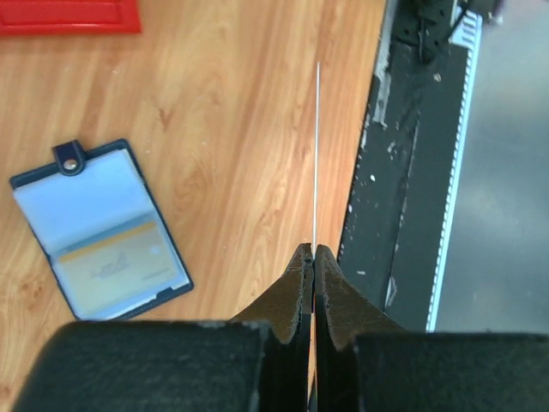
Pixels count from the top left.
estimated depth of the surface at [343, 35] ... 42cm
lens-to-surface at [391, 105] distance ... 42cm
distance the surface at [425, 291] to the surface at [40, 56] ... 45cm
